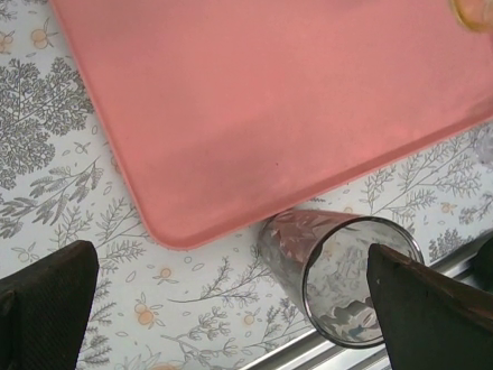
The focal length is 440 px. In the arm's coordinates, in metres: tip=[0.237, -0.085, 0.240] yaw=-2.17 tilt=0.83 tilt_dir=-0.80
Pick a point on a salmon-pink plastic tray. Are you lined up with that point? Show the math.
Salmon-pink plastic tray: pixel (264, 65)
Going straight down, the gripper lands at: (176, 200)
Offset right in the picture ~ 0.077 m
Offset up in the picture ~ 0.116 m
Picture right, in the arm's axes = (cos(yaw), sin(yaw)) = (cos(-2.17), sin(-2.17)) = (-0.564, -0.826)
Picture up, in the arm's axes = (-sin(yaw), cos(yaw)) = (0.826, -0.564)
Move = offset right * picture right + offset up * picture up = 0.077 * (-0.564, -0.826) + 0.116 * (0.826, -0.564) = (0.052, -0.129) m
Goal = tip + move = (0.237, -0.085) + (0.052, -0.129) = (0.289, -0.214) m
Distance to move = sqrt(0.052**2 + (-0.129)**2) = 0.139 m
Lined up (within 0.02 m)? 0.139 >= 0.02, so no
